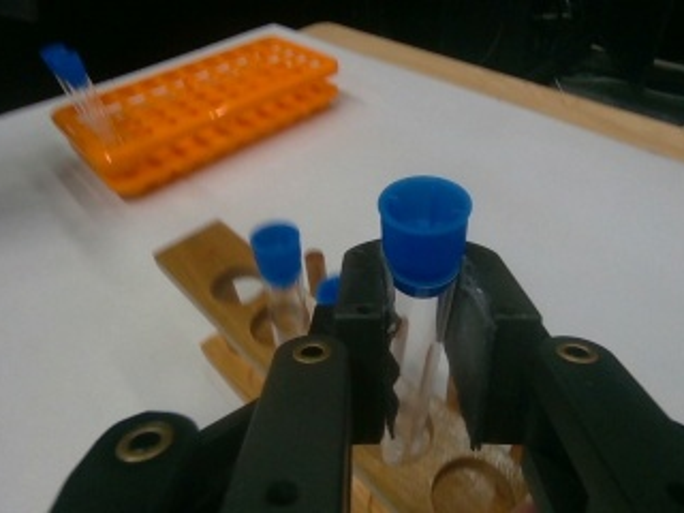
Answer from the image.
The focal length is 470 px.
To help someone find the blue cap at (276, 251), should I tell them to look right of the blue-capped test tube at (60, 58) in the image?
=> yes
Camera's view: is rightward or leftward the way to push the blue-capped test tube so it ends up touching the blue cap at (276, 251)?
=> rightward
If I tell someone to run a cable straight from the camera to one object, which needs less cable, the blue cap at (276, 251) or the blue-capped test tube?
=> the blue cap
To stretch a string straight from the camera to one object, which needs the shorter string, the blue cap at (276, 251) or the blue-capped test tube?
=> the blue cap
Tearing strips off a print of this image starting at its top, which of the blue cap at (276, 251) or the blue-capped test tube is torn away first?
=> the blue-capped test tube
